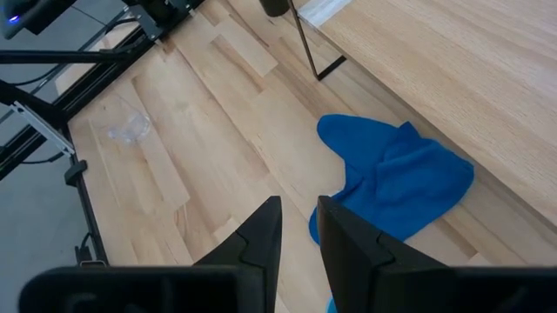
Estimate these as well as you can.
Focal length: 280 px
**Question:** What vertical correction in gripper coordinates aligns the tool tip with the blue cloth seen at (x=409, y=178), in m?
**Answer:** Down 0.095 m.

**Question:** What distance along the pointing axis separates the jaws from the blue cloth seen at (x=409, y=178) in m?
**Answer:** 0.232 m.

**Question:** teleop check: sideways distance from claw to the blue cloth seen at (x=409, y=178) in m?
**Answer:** Right 0.158 m.

